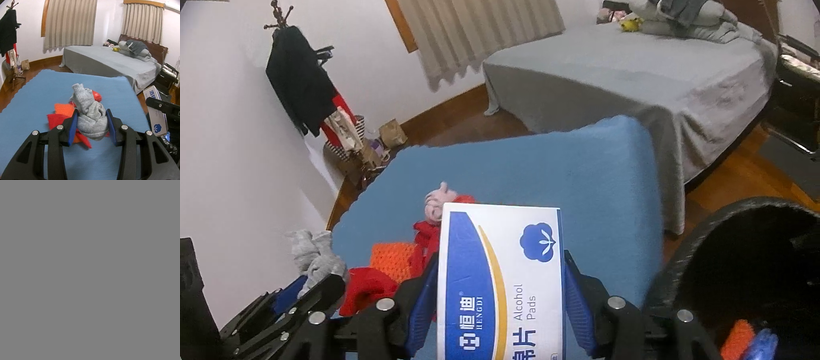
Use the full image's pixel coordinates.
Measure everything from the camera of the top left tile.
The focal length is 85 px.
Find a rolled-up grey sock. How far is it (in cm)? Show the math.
Position in the image: (90, 110)
Edges: (78, 114), (104, 107)
Span in pixels = sqrt((104 - 78)^2 + (114 - 107)^2) = 27 px
Actual span: about 3.4 cm
Depth = focal length * actual span / span in pixels = 85 * 3.4 / 27 = 10.7 cm
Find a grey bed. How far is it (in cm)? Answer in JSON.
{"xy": [105, 61], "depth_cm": 99.4}
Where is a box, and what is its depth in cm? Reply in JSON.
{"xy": [156, 119], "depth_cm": 11.8}
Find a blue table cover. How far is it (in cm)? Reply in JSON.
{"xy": [29, 105], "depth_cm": 26.2}
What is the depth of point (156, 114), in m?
0.121
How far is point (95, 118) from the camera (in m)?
0.097
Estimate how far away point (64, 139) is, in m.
0.062
